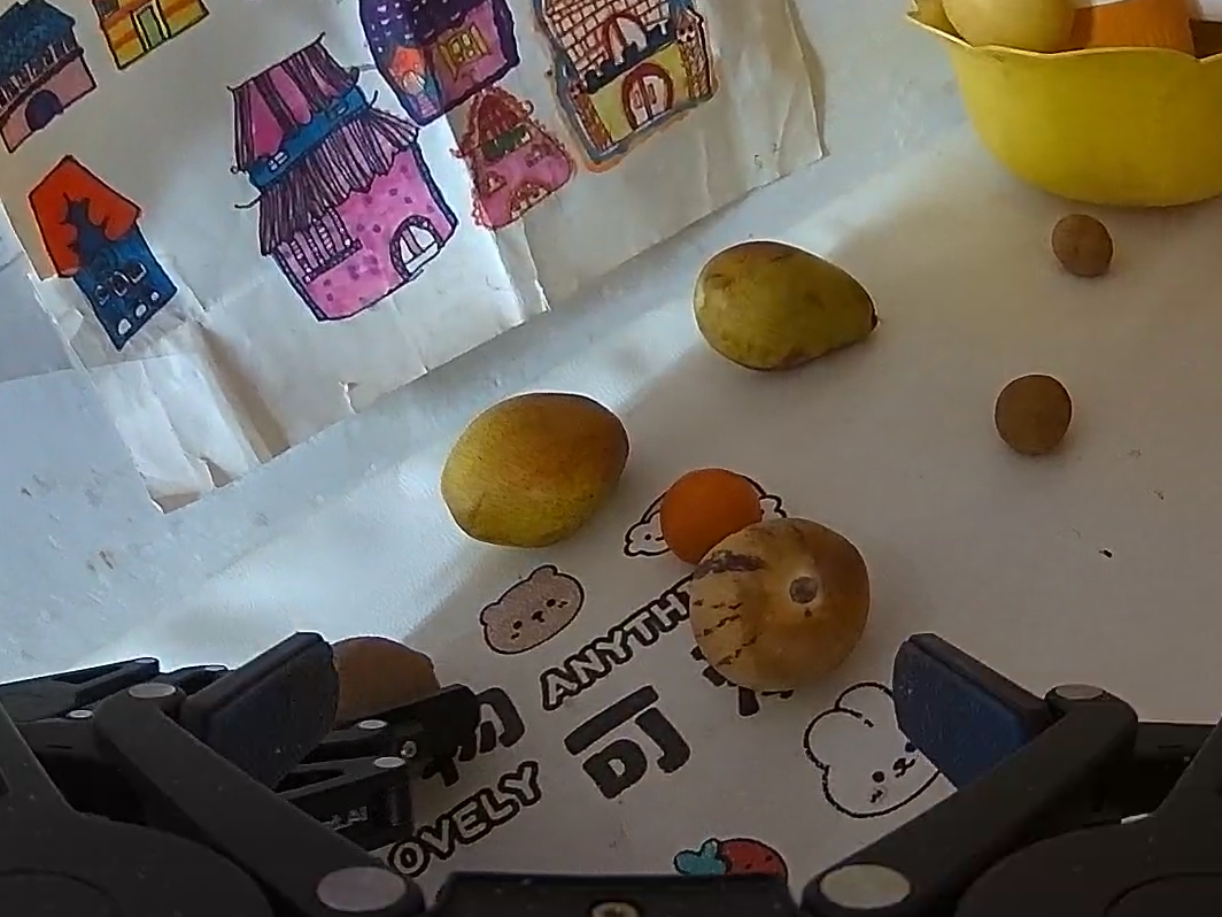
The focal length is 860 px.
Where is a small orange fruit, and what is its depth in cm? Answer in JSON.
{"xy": [710, 506], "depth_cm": 28.0}
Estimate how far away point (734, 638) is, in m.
0.224
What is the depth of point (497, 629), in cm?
30.2
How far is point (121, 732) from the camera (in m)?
0.075
